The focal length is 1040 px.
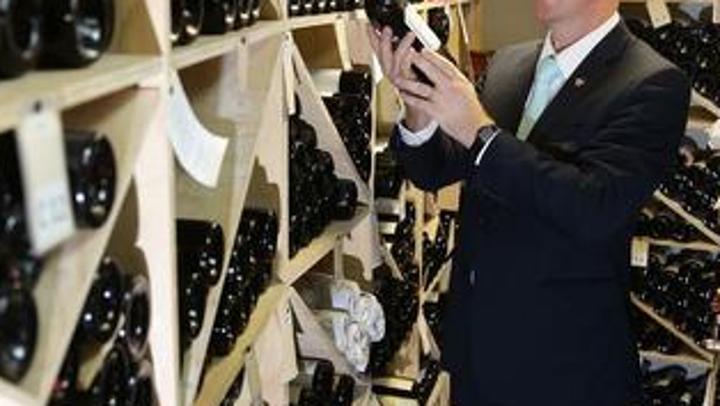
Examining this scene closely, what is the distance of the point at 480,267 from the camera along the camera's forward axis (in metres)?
2.34

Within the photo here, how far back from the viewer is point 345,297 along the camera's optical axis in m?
2.55

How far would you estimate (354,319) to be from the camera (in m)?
2.53

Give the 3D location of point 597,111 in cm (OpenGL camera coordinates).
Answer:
(48, 19, -218)

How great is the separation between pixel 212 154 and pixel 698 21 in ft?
12.6

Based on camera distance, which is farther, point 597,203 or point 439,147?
point 439,147

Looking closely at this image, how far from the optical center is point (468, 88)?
82.6 inches

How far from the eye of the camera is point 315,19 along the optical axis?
7.32 ft

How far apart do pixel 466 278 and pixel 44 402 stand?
144 centimetres

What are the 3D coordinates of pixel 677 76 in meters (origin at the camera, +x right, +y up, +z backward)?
(0.64, 0.26, -2.18)

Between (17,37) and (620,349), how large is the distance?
1592 mm

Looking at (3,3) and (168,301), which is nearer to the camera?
(3,3)

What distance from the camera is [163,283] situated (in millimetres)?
1390

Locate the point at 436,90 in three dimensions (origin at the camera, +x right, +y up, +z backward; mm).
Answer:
(152, 226, -2115)

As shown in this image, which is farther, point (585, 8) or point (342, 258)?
point (342, 258)

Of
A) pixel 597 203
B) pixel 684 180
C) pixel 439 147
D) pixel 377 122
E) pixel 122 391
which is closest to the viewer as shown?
pixel 122 391

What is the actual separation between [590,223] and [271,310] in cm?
64

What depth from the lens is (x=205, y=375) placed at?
169cm

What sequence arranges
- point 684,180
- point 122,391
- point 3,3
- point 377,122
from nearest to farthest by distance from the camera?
point 3,3
point 122,391
point 377,122
point 684,180

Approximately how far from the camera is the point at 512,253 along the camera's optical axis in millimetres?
2272

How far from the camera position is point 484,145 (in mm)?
2039

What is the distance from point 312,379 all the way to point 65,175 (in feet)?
4.95

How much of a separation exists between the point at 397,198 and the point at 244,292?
3.94ft
